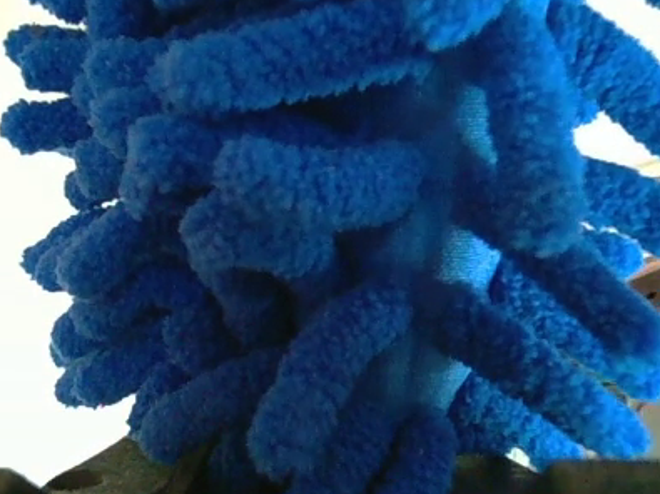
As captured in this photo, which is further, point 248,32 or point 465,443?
point 465,443

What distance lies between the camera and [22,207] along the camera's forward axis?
0.901ft

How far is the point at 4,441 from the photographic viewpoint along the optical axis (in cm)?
28.2

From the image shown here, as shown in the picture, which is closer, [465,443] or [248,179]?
[248,179]

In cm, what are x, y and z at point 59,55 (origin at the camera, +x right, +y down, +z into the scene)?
(-4.0, -2.8, 9.5)

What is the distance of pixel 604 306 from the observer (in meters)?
0.073

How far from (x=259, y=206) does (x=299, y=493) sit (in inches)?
1.25

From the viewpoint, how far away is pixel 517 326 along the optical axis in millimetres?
76

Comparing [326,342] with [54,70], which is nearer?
[326,342]

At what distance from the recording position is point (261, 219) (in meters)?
0.068

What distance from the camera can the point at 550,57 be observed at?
68mm

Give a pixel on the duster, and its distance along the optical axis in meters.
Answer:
(360, 179), 0.068 meters

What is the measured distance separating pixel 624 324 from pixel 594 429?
0.040ft

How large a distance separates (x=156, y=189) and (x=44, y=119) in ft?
0.132

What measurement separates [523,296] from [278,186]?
0.037 m

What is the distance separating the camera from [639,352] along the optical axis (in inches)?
2.84

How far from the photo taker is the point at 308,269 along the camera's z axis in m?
0.073

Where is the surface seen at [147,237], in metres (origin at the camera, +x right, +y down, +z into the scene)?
(-0.023, -0.001, 0.082)
